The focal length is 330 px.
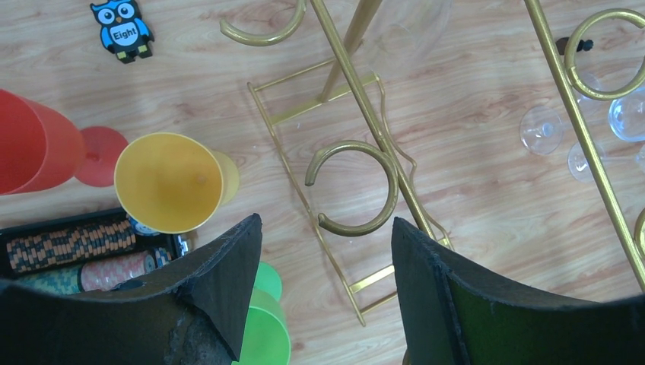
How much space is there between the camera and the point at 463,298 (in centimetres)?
7.2

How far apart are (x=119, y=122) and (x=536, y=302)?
1.542 ft

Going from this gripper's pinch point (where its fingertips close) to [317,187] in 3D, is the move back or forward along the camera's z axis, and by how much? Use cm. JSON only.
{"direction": "forward", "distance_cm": 30.1}

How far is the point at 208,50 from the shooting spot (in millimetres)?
421

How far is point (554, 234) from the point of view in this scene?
51.1 cm

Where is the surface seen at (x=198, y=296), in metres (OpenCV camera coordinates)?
(-0.030, 0.026, 0.075)

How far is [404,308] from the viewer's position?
0.123 m

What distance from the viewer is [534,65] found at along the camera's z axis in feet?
1.623

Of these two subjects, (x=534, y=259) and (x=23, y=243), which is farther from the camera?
(x=534, y=259)

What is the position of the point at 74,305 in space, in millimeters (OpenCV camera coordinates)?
(-32, 15, 41)

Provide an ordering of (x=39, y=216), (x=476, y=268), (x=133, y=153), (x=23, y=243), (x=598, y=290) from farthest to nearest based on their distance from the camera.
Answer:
1. (x=598, y=290)
2. (x=39, y=216)
3. (x=23, y=243)
4. (x=133, y=153)
5. (x=476, y=268)

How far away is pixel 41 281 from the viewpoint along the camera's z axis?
36.1 centimetres

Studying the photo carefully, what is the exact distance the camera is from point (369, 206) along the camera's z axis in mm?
463

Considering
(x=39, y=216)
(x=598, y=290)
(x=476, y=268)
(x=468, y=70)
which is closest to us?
(x=476, y=268)

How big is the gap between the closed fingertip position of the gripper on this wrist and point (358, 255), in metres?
0.327

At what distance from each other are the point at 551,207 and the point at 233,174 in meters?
0.479

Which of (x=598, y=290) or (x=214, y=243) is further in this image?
(x=598, y=290)

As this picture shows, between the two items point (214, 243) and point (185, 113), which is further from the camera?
point (185, 113)

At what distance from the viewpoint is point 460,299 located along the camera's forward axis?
73mm

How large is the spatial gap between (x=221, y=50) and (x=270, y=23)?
7.3cm

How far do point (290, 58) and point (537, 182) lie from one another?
0.412 metres

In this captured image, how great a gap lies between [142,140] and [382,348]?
41.2 cm

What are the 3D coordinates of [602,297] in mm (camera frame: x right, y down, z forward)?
(446, 182, 529)

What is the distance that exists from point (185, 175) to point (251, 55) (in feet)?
0.601

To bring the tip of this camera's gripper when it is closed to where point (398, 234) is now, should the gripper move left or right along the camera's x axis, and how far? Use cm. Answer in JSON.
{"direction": "right", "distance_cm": 3.0}

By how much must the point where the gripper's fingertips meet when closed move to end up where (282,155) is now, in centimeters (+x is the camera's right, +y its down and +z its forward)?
(-5.9, -5.7, 28.5)

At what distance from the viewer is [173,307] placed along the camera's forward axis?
63 millimetres
